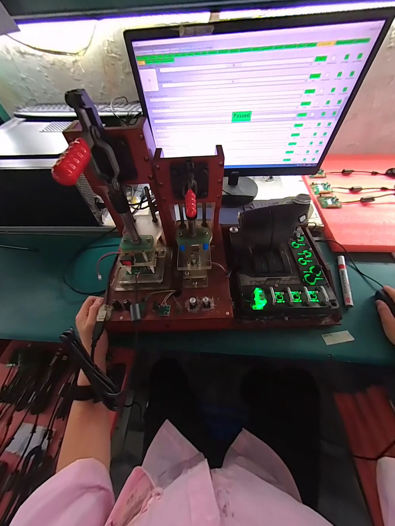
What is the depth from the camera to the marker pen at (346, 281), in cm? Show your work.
Edges: (340, 255), (349, 307)
Real span across the view: about 13.0 cm
Span in pixels = sqrt((349 - 340)^2 + (307 - 255)^2) = 53 px
Focal length: about 190 px
Depth = focal length * real span / span in pixels = 190 * 13.0 / 53 = 46.6 cm
